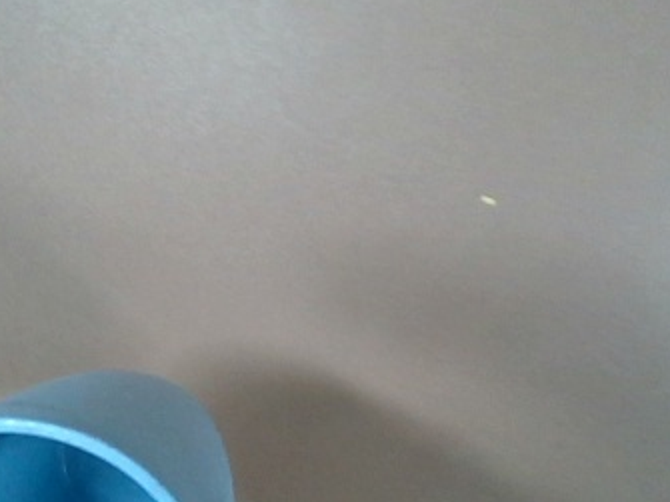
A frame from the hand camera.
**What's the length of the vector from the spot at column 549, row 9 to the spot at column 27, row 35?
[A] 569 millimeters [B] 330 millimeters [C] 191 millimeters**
[C]

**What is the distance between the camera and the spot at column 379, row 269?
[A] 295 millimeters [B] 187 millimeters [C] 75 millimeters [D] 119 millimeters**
[A]

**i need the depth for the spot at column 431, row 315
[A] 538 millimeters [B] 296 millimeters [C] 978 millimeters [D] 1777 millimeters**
[B]

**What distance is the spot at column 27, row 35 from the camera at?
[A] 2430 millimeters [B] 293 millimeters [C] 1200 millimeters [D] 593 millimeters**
[B]

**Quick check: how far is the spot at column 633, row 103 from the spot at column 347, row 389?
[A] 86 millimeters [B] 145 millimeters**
[B]

